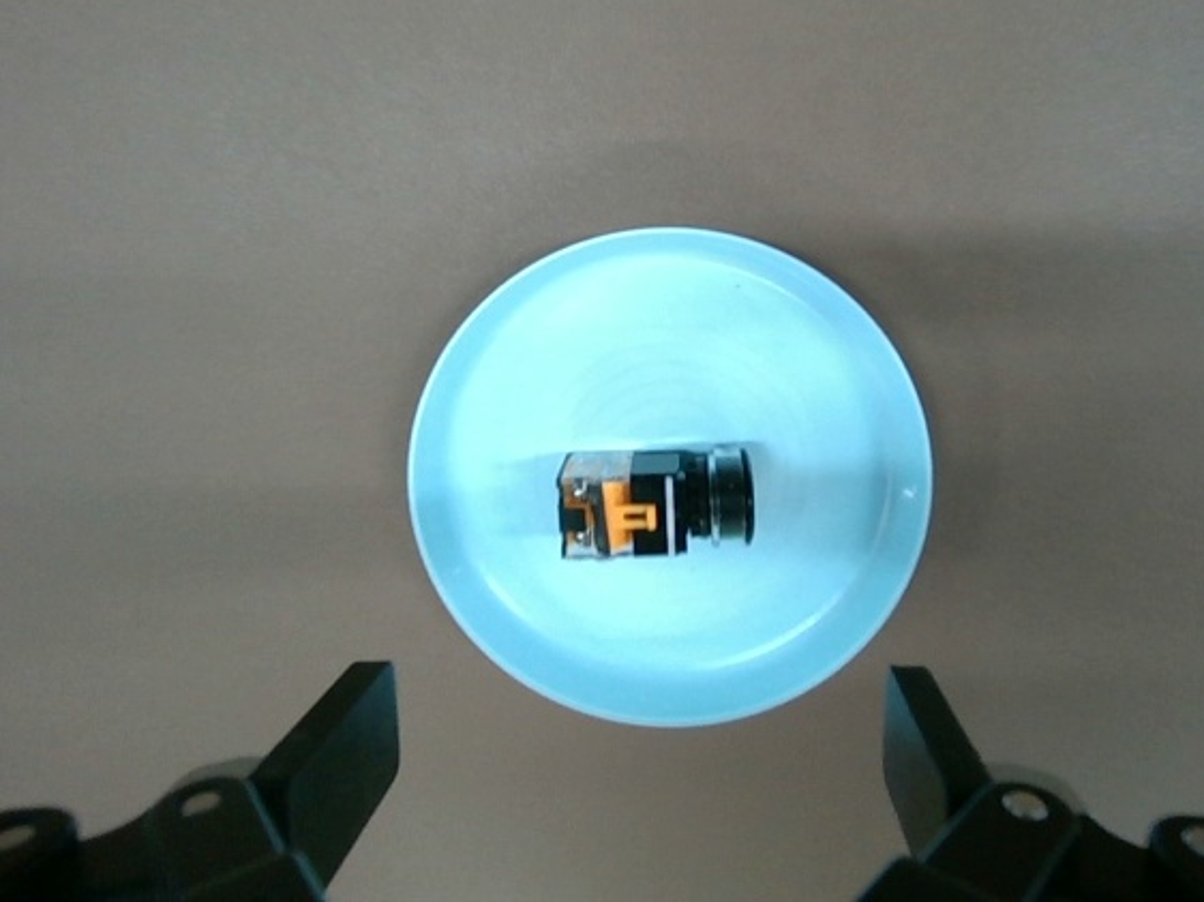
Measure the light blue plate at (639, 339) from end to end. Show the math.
Actual size: about 18.5 cm
Edges: (410, 477), (930, 477)
Size in the image = 930 - 410 = 520 px
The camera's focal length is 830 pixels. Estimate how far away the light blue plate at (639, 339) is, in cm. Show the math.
Depth = focal length * actual size / size in the image = 830 * 18.5 / 520 = 29.5 cm
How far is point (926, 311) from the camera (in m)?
0.30
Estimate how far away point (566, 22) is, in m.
0.28
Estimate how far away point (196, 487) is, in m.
0.31
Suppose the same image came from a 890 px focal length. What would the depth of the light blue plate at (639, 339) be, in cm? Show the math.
Depth = focal length * actual size / size in the image = 890 * 18.5 / 520 = 31.7 cm
